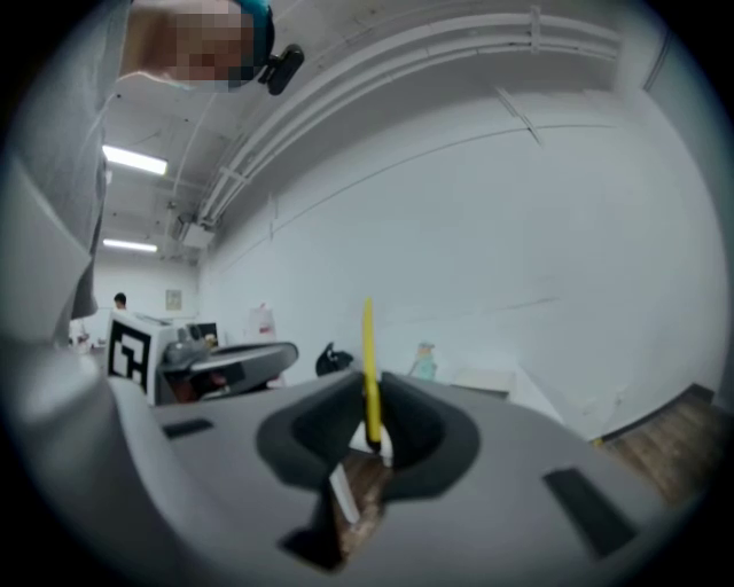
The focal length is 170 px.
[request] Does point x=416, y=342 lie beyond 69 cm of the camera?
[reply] yes
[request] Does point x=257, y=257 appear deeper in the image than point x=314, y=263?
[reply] yes
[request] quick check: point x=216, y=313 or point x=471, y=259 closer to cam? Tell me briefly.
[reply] Of point x=216, y=313 and point x=471, y=259, the shallower in depth is point x=471, y=259.
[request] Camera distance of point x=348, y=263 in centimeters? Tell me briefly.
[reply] The estimated depth of point x=348, y=263 from the camera is 117.9 cm.
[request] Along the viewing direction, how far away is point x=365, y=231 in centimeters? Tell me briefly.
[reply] From the viewpoint of this photo, point x=365, y=231 is 112.6 cm away.
